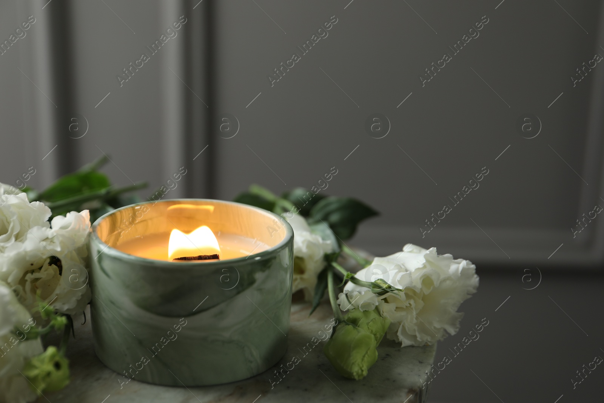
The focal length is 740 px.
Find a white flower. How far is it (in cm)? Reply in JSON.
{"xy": [418, 293], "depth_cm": 39.8}
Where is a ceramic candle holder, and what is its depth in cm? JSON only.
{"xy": [190, 295], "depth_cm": 34.3}
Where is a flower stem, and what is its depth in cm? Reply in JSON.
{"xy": [95, 195], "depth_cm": 50.1}
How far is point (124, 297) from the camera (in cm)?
35.0
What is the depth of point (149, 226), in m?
0.42
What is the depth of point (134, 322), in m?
0.35
